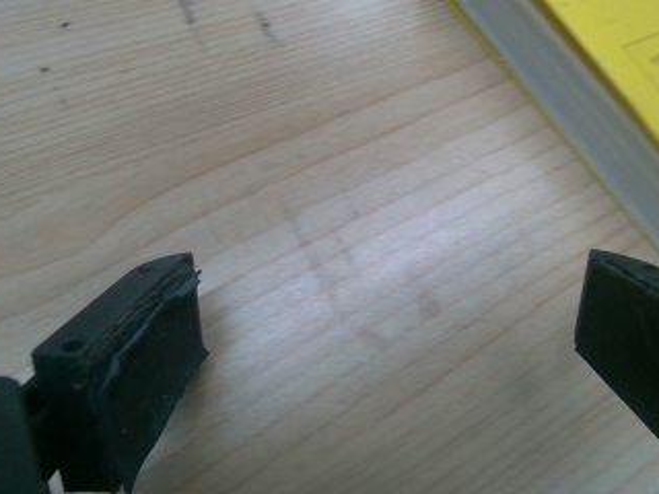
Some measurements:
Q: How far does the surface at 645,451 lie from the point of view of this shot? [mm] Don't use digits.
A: One hundred five millimetres
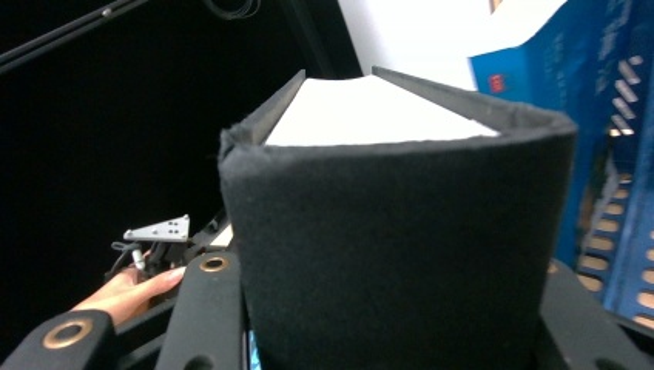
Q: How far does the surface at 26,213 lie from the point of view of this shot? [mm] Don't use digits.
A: Nine hundred eighty-six millimetres
